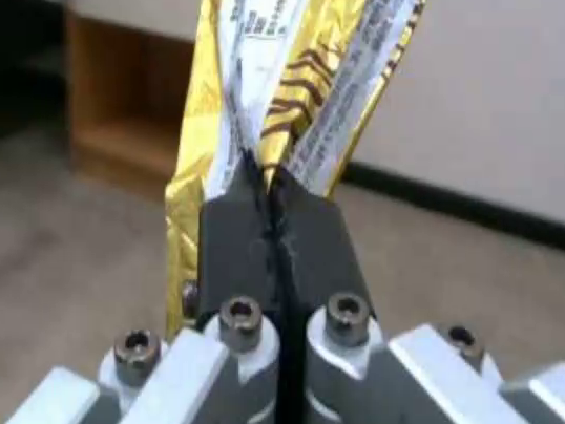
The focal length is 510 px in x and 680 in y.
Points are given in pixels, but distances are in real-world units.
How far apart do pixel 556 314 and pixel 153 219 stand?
75.5 cm

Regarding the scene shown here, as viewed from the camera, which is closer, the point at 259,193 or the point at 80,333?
the point at 259,193

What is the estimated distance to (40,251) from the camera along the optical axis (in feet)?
2.840

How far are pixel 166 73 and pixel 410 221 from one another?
653 mm

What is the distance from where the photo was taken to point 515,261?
1104mm

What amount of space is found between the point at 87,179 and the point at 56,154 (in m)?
0.131

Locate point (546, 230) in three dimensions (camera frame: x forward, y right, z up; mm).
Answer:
(1160, 550, -27)

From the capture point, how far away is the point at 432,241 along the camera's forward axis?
1.120 m

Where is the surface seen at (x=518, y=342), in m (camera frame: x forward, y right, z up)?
(0.909, 0.385, -0.161)

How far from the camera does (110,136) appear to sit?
1111mm

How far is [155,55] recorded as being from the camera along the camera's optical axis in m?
1.280

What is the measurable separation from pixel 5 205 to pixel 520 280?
3.332ft

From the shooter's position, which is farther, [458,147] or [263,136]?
[458,147]

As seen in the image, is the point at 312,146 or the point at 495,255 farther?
the point at 495,255

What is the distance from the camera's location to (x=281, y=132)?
0.459 ft

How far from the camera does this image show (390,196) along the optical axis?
123.9cm

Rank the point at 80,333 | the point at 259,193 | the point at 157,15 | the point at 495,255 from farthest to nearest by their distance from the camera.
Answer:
the point at 495,255
the point at 157,15
the point at 80,333
the point at 259,193

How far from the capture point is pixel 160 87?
130.3 cm

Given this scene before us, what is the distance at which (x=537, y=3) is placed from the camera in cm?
105.5

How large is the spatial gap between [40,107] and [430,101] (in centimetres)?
101.9

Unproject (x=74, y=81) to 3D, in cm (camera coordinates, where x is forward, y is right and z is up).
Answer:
(102.4, -44.2, 20.8)

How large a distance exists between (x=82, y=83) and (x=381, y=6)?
40.14 inches

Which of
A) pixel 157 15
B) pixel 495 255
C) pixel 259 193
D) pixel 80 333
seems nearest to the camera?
pixel 259 193
